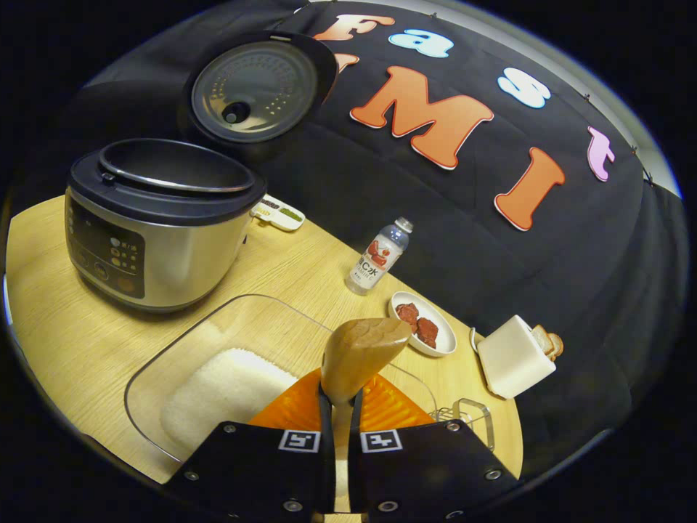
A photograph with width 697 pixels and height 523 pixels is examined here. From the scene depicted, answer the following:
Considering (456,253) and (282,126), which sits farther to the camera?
(456,253)

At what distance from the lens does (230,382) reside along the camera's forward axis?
16.5cm

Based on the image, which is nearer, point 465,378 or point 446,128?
point 465,378

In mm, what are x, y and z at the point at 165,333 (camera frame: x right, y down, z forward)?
(-193, 85, 179)

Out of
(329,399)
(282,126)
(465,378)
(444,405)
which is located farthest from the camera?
(465,378)

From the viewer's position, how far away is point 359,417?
79 mm

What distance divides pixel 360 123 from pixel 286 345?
26.24 inches

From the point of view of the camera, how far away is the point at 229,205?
7.13 inches

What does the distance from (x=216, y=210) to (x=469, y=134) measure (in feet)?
2.246

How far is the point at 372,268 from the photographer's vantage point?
44.7 centimetres

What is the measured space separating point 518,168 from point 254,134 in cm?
69.7

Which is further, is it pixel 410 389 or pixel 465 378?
pixel 465 378

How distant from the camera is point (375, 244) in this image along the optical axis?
17.30 inches

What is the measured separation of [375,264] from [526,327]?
0.421m

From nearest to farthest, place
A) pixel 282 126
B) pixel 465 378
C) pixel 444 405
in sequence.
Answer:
pixel 282 126 → pixel 444 405 → pixel 465 378

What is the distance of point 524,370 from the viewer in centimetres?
33.7

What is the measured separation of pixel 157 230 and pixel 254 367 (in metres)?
0.170

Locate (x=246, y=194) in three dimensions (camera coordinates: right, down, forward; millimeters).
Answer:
(-106, -80, 218)

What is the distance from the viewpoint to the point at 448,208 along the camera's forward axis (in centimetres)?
62.0

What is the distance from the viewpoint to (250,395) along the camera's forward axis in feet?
0.536

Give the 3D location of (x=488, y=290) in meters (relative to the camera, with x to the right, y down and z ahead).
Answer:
(0.469, 0.108, 0.672)

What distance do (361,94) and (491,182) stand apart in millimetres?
483

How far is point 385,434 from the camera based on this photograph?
0.202 feet
